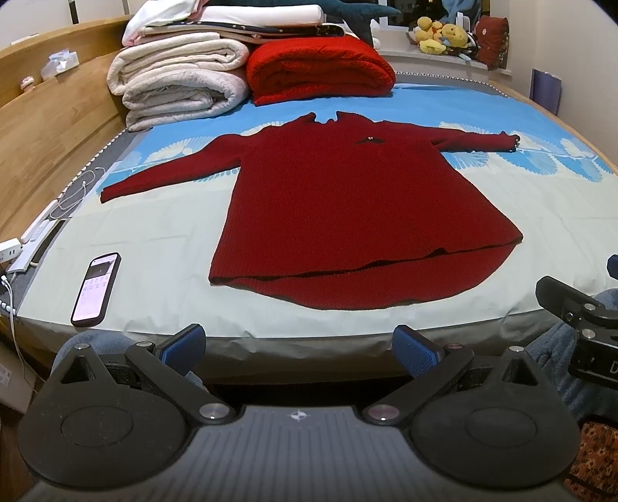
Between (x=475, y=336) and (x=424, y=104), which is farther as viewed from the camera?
(x=424, y=104)

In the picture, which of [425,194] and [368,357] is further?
[425,194]

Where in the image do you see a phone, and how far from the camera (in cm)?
(96,288), 40.6 cm

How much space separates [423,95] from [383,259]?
1.04m

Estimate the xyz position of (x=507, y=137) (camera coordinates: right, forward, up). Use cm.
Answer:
(63.3, 65.5, 36.8)

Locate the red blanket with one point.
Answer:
(320,69)

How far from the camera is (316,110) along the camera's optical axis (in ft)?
3.01

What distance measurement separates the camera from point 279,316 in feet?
1.16

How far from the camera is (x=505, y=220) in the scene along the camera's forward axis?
16.74 inches

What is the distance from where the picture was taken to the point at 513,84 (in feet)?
4.03

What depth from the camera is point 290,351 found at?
1.096ft

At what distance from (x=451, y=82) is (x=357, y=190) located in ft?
4.36

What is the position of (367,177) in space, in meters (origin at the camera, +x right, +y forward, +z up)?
(0.130, 0.537, 0.156)

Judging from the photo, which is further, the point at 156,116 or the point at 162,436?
the point at 156,116

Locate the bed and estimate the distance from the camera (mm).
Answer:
(162, 232), 511 mm

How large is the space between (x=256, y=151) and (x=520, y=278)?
1.987ft

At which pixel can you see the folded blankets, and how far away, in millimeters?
(181, 80), 892 millimeters

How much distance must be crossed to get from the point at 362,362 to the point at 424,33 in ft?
6.29

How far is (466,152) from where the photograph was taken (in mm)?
639

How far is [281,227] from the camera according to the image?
1.480ft

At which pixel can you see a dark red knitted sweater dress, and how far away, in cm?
(347, 201), 48.9 cm

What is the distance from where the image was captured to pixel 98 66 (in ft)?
2.61
